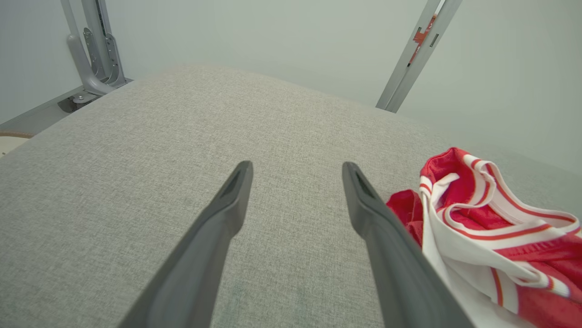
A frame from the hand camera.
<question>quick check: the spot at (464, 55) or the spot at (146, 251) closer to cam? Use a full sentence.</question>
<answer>In this photo, of the spot at (464, 55) and the spot at (146, 251), the one closer to the camera is the spot at (146, 251).</answer>
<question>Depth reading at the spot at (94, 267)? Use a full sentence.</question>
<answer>The spot at (94, 267) appears at a camera distance of 15 centimeters.</answer>
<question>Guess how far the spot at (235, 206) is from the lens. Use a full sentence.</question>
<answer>The depth of the spot at (235, 206) is 8 centimeters.</answer>
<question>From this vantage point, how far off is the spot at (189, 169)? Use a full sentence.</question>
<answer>The depth at the spot at (189, 169) is 22 centimeters.</answer>
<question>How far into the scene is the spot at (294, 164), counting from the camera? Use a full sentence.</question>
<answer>Measured from the camera, the spot at (294, 164) is 25 centimeters away.</answer>
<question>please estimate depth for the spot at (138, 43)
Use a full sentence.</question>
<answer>As far as I can tell, the spot at (138, 43) is 77 centimeters from the camera.</answer>
